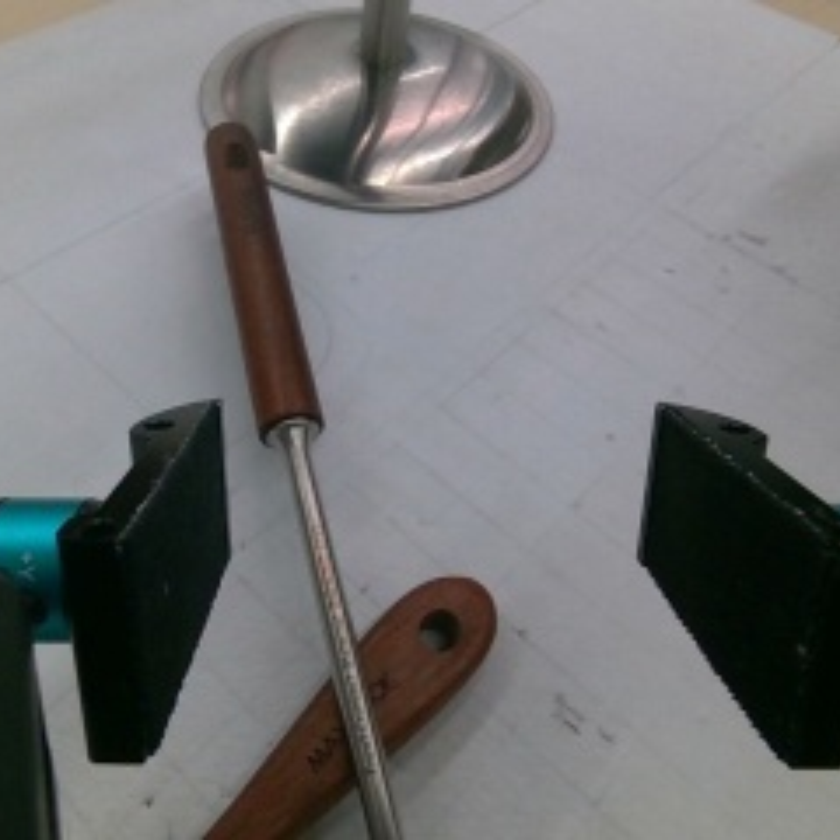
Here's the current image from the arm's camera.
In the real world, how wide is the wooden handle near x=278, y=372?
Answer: About 1.6 centimetres
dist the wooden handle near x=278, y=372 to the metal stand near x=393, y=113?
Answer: About 15.8 centimetres
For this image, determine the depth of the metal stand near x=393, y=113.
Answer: About 30.3 centimetres
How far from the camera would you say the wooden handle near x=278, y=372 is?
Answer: About 19.5 centimetres
